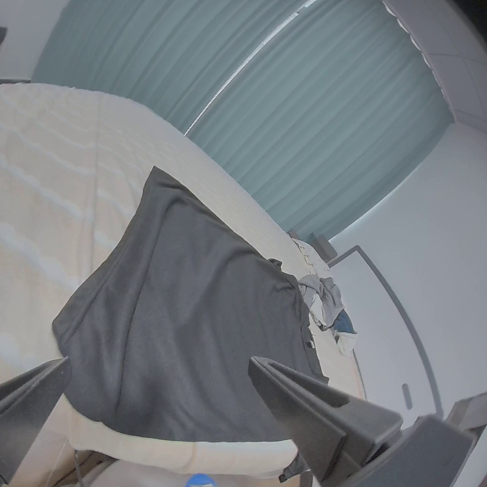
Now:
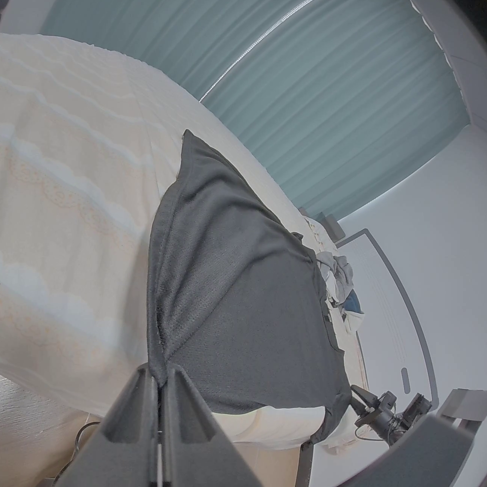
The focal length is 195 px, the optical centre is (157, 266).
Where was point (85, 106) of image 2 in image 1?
[43, 162]
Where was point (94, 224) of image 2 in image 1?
[27, 278]
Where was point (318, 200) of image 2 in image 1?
[309, 219]
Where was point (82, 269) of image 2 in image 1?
[12, 314]
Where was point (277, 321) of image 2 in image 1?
[223, 358]
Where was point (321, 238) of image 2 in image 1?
[312, 259]
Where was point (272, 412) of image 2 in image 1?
[212, 446]
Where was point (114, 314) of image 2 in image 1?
[35, 350]
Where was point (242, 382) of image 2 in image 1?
[166, 418]
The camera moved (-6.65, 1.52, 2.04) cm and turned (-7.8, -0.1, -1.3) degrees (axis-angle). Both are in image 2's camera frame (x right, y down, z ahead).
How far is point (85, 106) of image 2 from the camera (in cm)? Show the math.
Match in image 1: (43, 162)
Lens distortion: too large to triangulate
Depth by eye ≈ 18.3 cm
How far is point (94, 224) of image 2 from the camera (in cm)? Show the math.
Match in image 1: (27, 278)
Lens distortion: too large to triangulate
Depth by eye ≈ 12.3 cm
